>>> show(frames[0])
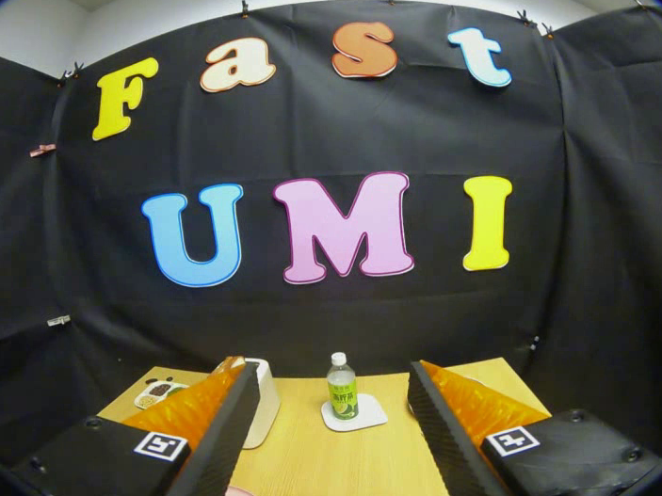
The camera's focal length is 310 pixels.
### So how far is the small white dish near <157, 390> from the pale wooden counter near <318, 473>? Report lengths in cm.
A string stretched from the small white dish near <157, 390> to the pale wooden counter near <318, 473> would measure 56.2 centimeters.

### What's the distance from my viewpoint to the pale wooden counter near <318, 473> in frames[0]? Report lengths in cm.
The pale wooden counter near <318, 473> in frames[0] sits 42.5 centimeters from the camera.

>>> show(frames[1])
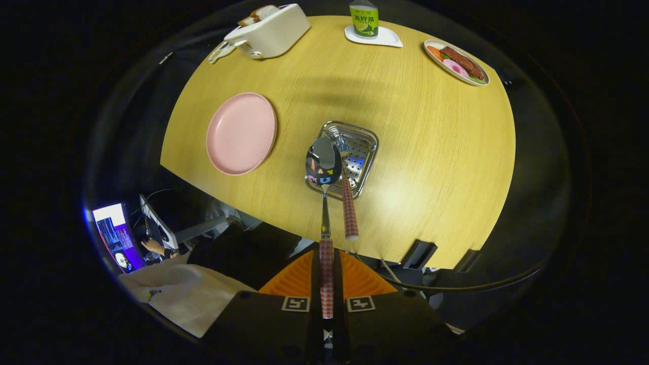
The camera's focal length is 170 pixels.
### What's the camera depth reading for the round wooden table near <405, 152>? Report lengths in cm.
From the lens, the round wooden table near <405, 152> is about 26.5 centimeters away.

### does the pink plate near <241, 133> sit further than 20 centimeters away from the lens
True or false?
True

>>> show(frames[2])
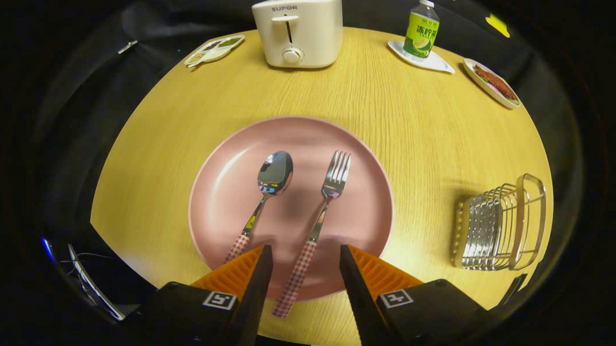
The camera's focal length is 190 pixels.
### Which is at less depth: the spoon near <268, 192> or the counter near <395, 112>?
From the camera's viewpoint, the closer of the spoon near <268, 192> and the counter near <395, 112> is the spoon.

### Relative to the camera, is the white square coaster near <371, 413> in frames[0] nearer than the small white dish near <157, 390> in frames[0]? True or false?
True

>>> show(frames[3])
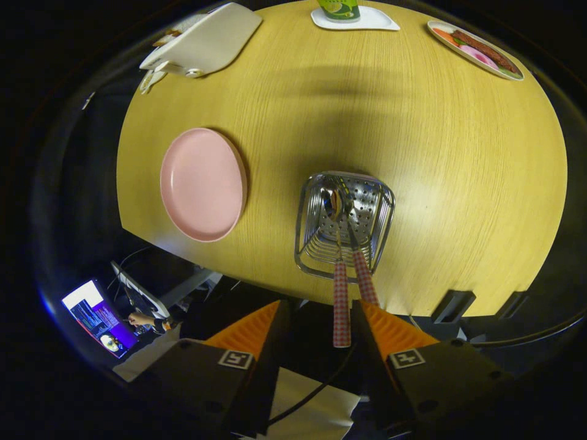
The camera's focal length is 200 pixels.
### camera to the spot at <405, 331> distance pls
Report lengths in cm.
Seen from the camera, the spot at <405, 331> lies at a depth of 8.0 centimeters.

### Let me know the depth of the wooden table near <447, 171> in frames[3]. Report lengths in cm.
The scene depth at the wooden table near <447, 171> in frames[3] is 18.4 centimeters.

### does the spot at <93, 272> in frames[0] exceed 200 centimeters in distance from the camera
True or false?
False

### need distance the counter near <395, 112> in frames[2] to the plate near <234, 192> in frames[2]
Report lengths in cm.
The real-world distance between the counter near <395, 112> in frames[2] and the plate near <234, 192> in frames[2] is approximately 23.4 centimeters.

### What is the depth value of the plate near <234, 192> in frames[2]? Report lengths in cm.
The estimated depth of the plate near <234, 192> in frames[2] from the camera is 18.5 centimeters.

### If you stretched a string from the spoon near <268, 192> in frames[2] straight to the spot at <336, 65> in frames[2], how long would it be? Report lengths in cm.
Between the spoon near <268, 192> in frames[2] and the spot at <336, 65> in frames[2], the distance is 27.6 centimeters.

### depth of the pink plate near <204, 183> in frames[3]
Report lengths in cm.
As far as I can tell, the pink plate near <204, 183> in frames[3] is 30.5 centimeters from the camera.

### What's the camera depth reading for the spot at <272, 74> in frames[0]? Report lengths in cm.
As far as I can tell, the spot at <272, 74> in frames[0] is 77.1 centimeters from the camera.

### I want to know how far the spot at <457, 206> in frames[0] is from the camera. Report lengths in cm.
Relative to the camera, the spot at <457, 206> in frames[0] sits at a depth of 81.4 centimeters.

